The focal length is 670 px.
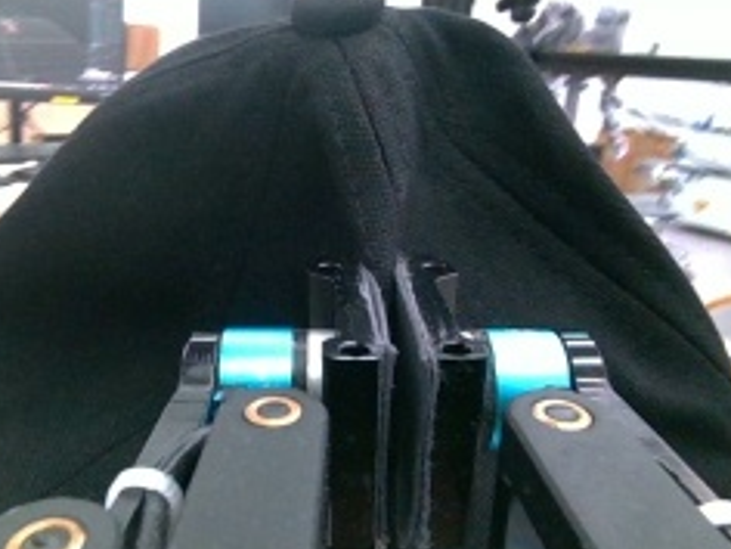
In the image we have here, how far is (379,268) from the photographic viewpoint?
4.50 inches

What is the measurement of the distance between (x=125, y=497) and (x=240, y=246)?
0.270ft

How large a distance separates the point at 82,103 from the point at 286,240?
1.903 meters

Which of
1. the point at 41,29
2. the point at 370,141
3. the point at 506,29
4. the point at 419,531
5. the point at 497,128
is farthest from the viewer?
the point at 41,29

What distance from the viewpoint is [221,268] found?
5.53 inches

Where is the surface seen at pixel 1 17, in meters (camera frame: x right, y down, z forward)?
(-0.928, -0.657, 1.636)

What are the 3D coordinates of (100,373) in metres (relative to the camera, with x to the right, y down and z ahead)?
(-0.057, 0.021, 0.141)

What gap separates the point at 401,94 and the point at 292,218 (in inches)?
1.35

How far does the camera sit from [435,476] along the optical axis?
0.088m

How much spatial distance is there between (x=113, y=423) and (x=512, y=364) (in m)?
0.090

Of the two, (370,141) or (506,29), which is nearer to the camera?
(370,141)

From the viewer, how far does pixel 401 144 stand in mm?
134

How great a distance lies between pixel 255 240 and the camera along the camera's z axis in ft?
0.455

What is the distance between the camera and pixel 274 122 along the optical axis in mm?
138

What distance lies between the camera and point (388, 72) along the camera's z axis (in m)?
0.140

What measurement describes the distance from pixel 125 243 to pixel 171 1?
3.260 metres

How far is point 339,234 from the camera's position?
12.9 centimetres

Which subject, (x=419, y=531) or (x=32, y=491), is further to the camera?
(x=32, y=491)

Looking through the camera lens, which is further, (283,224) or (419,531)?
(283,224)

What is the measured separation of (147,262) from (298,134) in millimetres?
41

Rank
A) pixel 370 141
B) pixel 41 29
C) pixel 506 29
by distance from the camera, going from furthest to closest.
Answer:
pixel 41 29
pixel 506 29
pixel 370 141

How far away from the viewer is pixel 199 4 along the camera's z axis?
3.105 meters

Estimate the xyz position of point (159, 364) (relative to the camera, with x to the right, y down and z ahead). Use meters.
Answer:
(-0.044, 0.019, 0.140)
